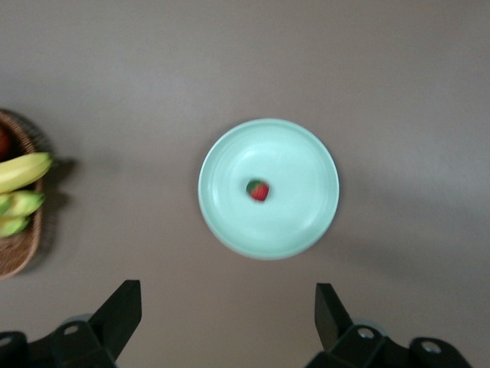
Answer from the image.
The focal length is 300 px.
From the camera's view, does the gripper sit left or right of the pale mint-green plate seen at (274, 151)?
Answer:
Left
For the gripper to line itself up with the strawberry seen at (257, 188), does it need to move left or right?
Answer:
Right
Which vertical image direction gets the gripper out of the way of the strawberry seen at (257, 188)?
Answer:
Down
Moving 4 in along the pointing direction, do the gripper's fingertips overshoot the strawberry seen at (257, 188)?
Answer:
Nope
